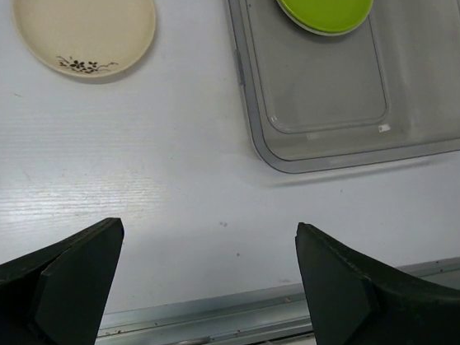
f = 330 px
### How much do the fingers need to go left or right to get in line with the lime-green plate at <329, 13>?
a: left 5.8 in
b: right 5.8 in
b

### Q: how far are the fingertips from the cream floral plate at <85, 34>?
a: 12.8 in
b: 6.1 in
a

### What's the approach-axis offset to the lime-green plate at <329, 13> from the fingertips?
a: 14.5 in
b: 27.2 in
a

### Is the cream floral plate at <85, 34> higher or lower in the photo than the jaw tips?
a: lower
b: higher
b

